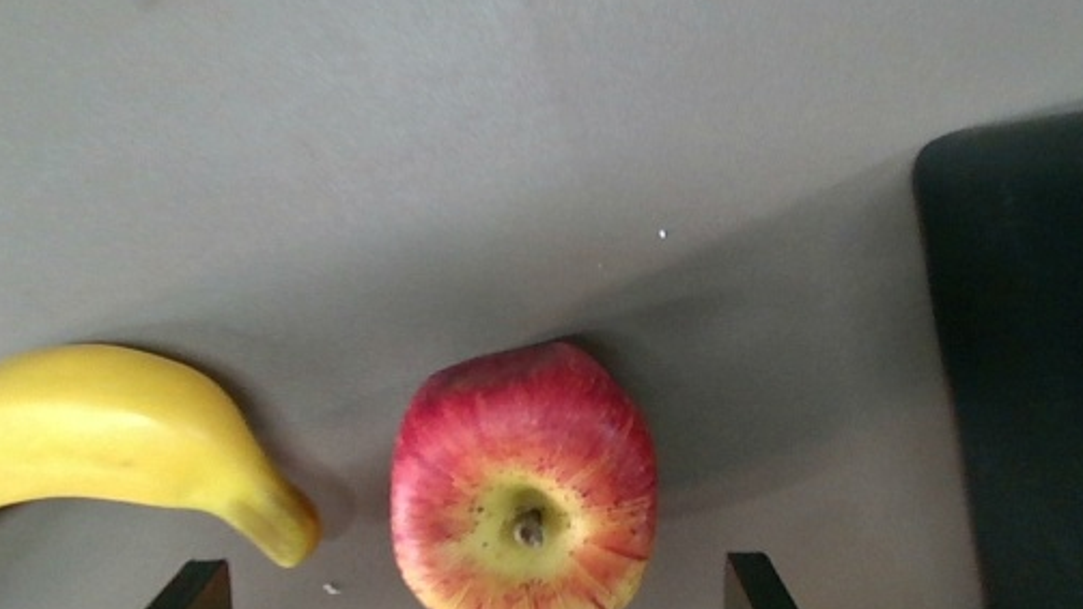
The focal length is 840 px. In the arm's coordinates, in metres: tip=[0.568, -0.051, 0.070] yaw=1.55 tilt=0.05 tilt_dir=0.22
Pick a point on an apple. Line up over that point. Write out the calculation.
Apple: pixel (522, 470)
Where the gripper would land: (488, 525)
Error right in the picture ≈ 0.008 m
Error up in the picture ≈ 0.012 m
Picture right, in the arm's axes = (cos(yaw), sin(yaw)) = (cos(1.55), sin(1.55)) = (0.021, 1.000)
Picture up, in the arm's axes = (-sin(yaw), cos(yaw)) = (-1.000, 0.021)
Move = error right × picture right + error up × picture up = 0.008 × (0.021, 1.000) + 0.012 × (-1.000, 0.021) = (-0.012, 0.008) m
Goal = tip + move = (0.568, -0.051) + (-0.012, 0.008) = (0.556, -0.043) m
Length of the move = √((-0.012)² + 0.008²) = 0.014 m
Lined up already (within 0.02 m)? 0.014 < 0.02, so yes
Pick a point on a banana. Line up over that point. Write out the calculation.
Banana: pixel (87, 420)
Where the gripper would land: (488, 525)
Error right in the picture ≈ -0.101 m
Error up in the picture ≈ 0.018 m
Picture right, in the arm's axes = (cos(yaw), sin(yaw)) = (cos(1.55), sin(1.55)) = (0.021, 1.000)
Picture up, in the arm's axes = (-sin(yaw), cos(yaw)) = (-1.000, 0.021)
Move = error right × picture right + error up × picture up = -0.101 × (0.021, 1.000) + 0.018 × (-1.000, 0.021) = (-0.020, -0.101) m
Goal = tip + move = (0.568, -0.051) + (-0.020, -0.101) = (0.548, -0.152) m
Length of the move = √((-0.020)² + (-0.101)²) = 0.103 m
Lined up already (within 0.02 m)? 0.103 ≥ 0.02, so no
